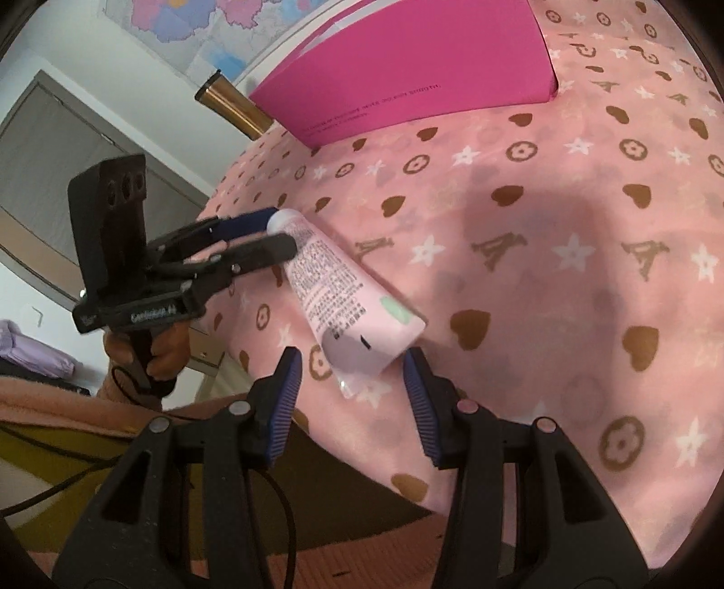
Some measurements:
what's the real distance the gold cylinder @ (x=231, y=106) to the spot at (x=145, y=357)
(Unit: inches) ~21.6 in
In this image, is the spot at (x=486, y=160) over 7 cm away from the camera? yes
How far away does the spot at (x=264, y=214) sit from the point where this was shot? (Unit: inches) ~8.5 in
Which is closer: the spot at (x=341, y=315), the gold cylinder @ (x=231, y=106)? the spot at (x=341, y=315)
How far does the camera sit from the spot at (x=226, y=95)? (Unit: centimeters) ~45.6 cm
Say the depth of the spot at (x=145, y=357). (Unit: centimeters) ~17.5 cm
